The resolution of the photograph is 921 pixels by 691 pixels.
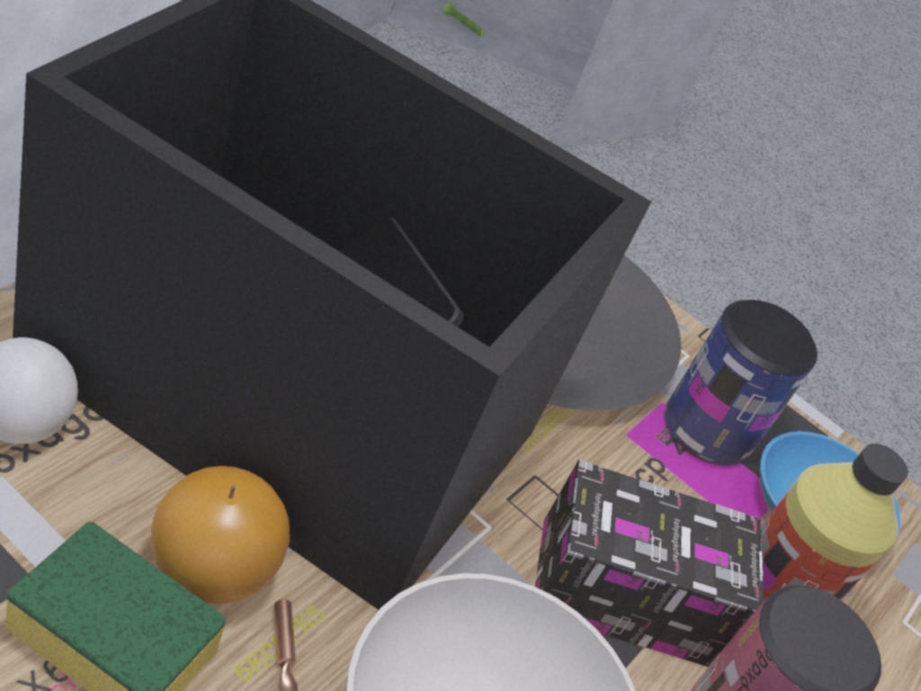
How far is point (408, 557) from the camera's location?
0.69m

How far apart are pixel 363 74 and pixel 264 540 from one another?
300mm

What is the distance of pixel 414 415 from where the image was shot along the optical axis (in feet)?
2.05

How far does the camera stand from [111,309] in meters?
0.71

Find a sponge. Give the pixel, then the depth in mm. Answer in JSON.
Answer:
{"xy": [112, 617], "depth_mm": 638}

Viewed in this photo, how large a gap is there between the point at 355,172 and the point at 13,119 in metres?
0.42

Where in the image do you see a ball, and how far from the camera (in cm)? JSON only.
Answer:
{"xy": [34, 390], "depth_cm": 70.1}

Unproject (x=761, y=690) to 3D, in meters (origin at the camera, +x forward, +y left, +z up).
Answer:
(0.670, -0.167, -0.192)

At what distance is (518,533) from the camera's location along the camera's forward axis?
0.81 m

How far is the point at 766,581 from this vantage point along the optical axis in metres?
0.78

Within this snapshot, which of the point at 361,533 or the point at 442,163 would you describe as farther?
the point at 442,163

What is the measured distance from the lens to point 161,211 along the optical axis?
641mm

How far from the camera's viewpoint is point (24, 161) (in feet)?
2.22

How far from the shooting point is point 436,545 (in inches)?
29.31

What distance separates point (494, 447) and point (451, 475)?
0.09 metres

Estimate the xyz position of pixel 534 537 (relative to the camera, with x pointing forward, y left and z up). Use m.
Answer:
(0.806, -0.050, -0.128)

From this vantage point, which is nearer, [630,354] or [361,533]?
[361,533]

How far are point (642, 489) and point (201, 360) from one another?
28.9 centimetres

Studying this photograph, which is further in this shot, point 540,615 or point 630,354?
point 630,354
